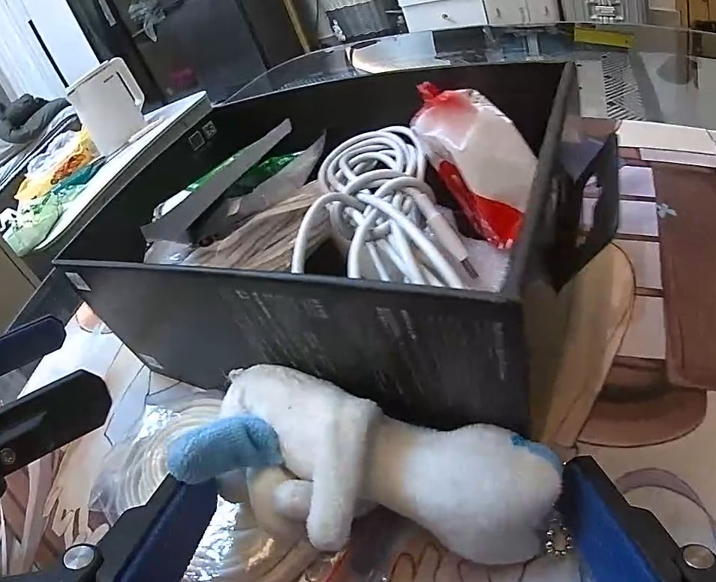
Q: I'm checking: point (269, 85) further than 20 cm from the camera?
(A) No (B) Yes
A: (B)
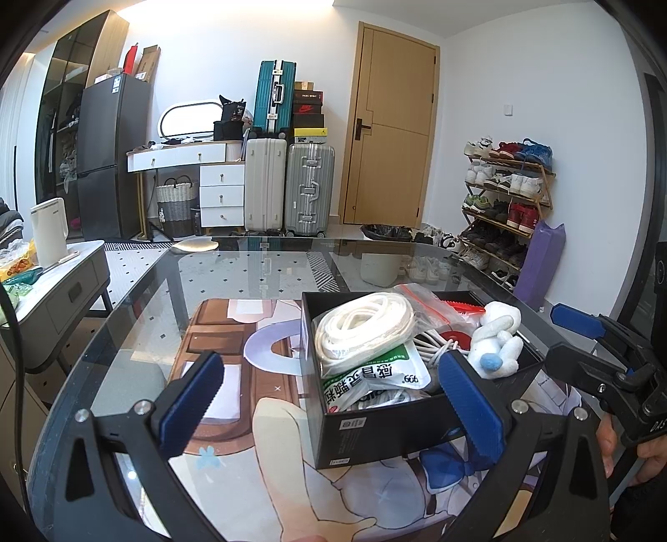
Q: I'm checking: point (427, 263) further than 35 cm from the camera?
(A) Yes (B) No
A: (A)
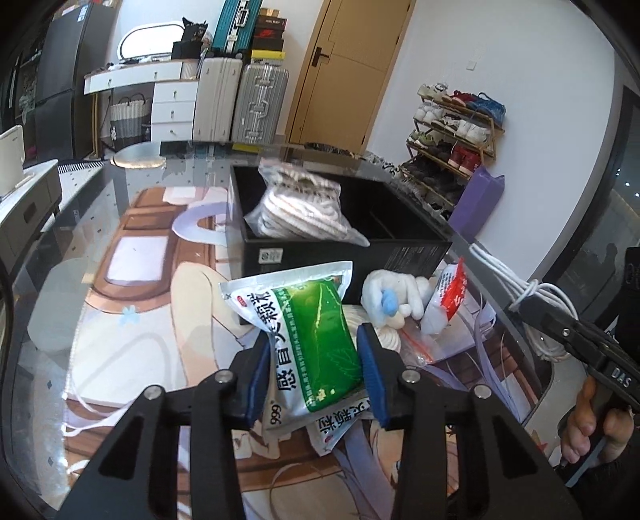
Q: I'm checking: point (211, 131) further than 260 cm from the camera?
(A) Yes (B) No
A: (B)
